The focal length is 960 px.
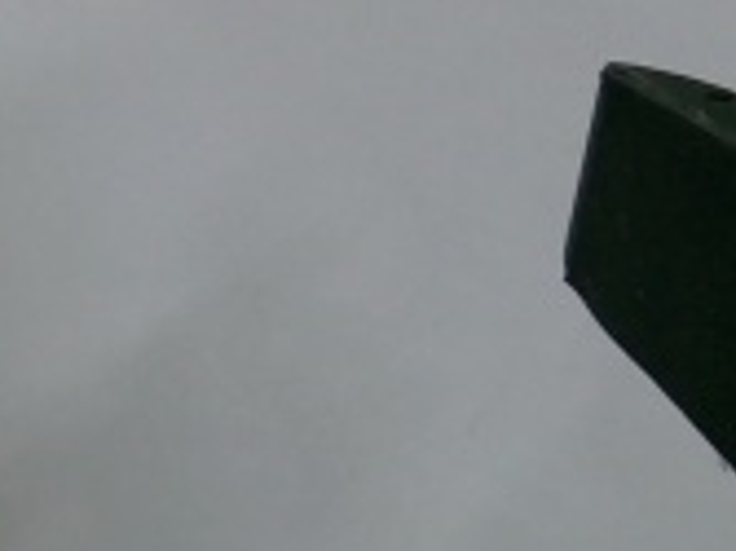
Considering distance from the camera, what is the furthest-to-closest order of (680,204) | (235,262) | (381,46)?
(381,46)
(235,262)
(680,204)

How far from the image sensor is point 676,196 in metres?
0.10

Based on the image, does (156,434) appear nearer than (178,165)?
Yes

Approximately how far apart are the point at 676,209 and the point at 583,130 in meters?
0.13

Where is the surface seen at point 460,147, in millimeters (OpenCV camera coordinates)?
(18, -27, 208)

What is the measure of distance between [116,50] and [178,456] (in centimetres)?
8.9

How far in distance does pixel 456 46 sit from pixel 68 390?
122mm

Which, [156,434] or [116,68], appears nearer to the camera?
[156,434]

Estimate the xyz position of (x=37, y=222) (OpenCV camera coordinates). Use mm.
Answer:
(-60, -9, 166)

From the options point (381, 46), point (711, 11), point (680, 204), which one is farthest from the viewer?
point (711, 11)

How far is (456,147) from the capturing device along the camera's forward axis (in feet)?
0.68

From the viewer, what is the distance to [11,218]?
16.5 cm

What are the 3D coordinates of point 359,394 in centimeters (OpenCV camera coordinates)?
(-0.2, 2.0, 16.9)

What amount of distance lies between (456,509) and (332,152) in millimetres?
74

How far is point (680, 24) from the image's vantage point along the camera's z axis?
252mm

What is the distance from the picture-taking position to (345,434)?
164 mm

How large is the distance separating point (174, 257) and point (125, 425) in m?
0.03

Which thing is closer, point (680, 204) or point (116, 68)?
point (680, 204)

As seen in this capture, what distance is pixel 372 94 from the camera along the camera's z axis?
8.18 inches

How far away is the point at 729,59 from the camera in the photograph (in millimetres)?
249

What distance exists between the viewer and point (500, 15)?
0.23m

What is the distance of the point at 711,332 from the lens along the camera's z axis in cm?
9.5

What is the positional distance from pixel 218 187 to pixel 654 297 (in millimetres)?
101
